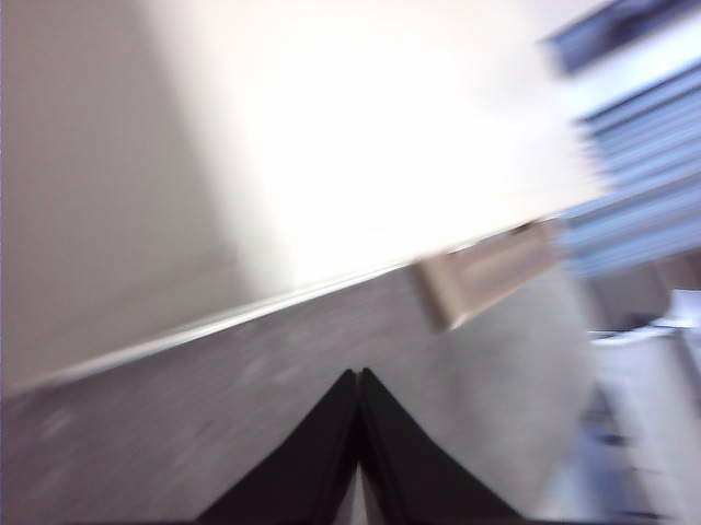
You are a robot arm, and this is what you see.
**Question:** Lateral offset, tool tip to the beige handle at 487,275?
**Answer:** Best guess: 5.1 cm right.

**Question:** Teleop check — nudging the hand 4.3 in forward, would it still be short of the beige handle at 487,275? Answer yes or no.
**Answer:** no

